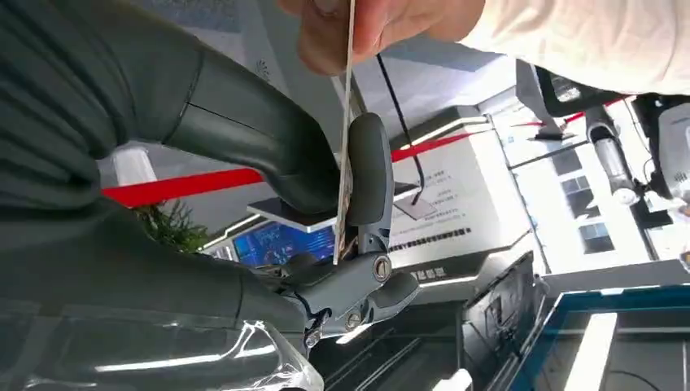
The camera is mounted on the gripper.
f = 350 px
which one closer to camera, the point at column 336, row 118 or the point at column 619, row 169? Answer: the point at column 336, row 118
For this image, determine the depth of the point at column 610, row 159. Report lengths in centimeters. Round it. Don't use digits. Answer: one hundred fifty centimetres
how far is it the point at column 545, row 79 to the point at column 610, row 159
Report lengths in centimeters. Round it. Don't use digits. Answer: one hundred two centimetres
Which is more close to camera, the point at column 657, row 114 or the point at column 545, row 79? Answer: the point at column 545, row 79
